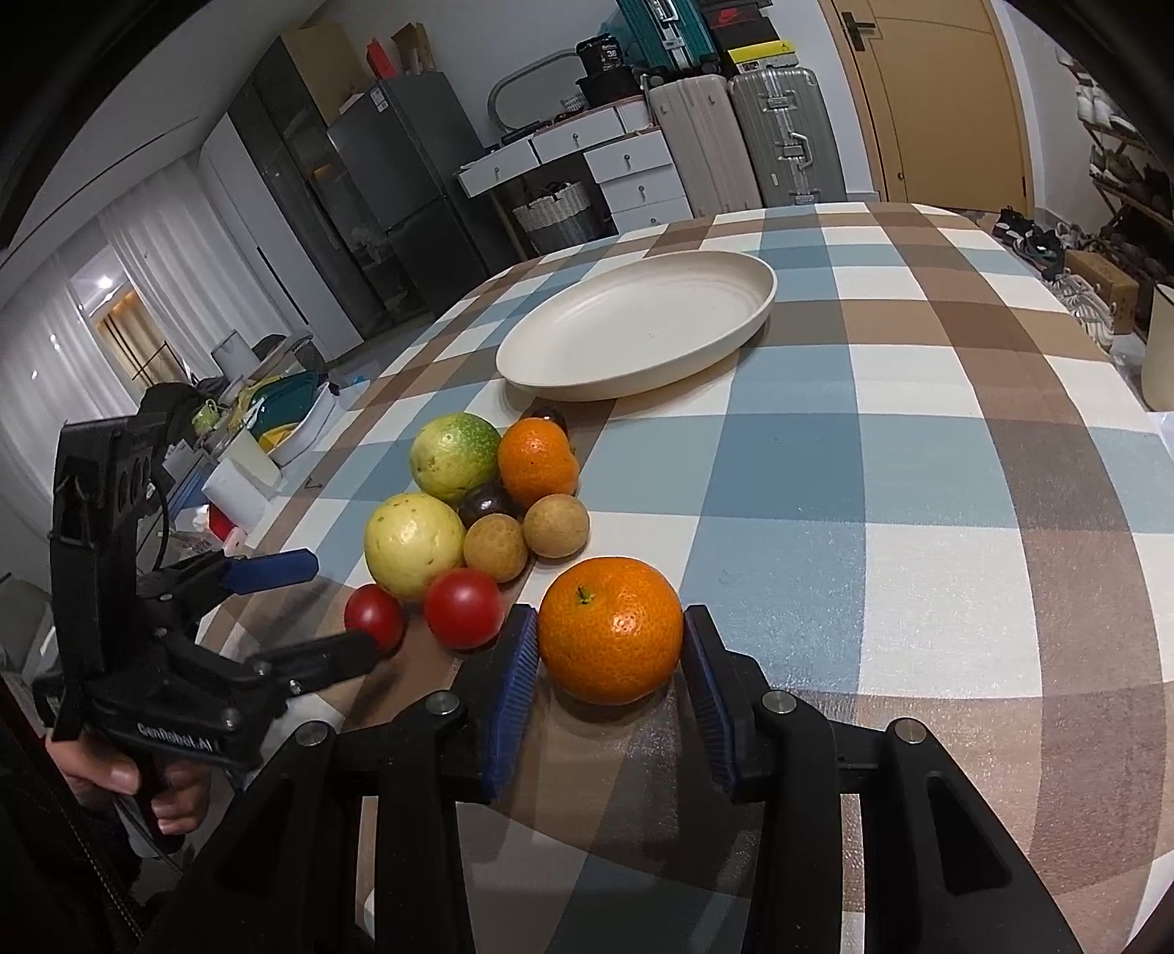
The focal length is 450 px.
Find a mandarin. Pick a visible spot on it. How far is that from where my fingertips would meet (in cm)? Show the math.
Where the fingertips would meet: pixel (612, 632), depth ≈ 12.9 cm
Mandarin: pixel (611, 630), depth ≈ 10.9 cm
Ahead = object depth - fingertip depth = 10.9 - 12.9 = -2.0 cm
Right of the fingertips ≈ 0.0 cm
Down from the fingertips ≈ -0.6 cm
Total distance = √(ahead² + right² + down²) = √((-2.0)² + 0.0² + (-0.6)²) = 2.1 cm
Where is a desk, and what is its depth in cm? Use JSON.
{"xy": [916, 477], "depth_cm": 15.2}
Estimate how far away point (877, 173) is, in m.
1.438
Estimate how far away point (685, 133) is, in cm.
132.8
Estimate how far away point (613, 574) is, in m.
0.118
